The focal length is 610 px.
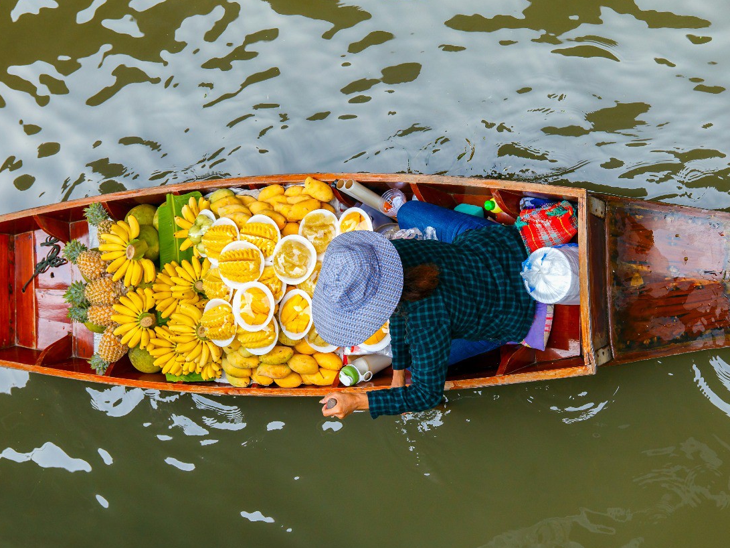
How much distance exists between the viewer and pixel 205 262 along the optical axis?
408cm

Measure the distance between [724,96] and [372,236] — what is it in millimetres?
2971

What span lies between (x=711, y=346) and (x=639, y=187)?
1187 mm

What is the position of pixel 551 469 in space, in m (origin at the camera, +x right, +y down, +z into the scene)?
(1.34, 1.40, 4.44)

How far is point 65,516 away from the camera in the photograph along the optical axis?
16.6 ft

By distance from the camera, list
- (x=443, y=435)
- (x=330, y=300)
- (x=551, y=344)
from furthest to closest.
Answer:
(x=443, y=435)
(x=551, y=344)
(x=330, y=300)

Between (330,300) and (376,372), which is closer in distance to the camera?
(330,300)

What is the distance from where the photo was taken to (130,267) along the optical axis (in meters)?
4.05

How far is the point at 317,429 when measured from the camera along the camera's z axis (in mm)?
4789

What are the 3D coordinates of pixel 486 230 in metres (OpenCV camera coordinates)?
(0.67, -0.24, 3.44)

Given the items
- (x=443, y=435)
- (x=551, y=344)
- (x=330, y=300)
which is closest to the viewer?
(x=330, y=300)

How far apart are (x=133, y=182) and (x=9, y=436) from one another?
244 cm

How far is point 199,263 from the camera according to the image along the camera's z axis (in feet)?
13.7

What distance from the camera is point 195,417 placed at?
493cm

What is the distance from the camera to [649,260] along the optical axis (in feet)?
12.3

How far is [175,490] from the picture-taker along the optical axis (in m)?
4.93

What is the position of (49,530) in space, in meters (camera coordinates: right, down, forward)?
(-2.64, 2.14, 5.07)

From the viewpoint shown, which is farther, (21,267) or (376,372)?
(21,267)

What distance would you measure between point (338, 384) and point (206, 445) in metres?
1.57

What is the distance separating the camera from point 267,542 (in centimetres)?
480

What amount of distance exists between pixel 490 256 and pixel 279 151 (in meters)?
2.34

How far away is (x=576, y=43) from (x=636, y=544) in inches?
142
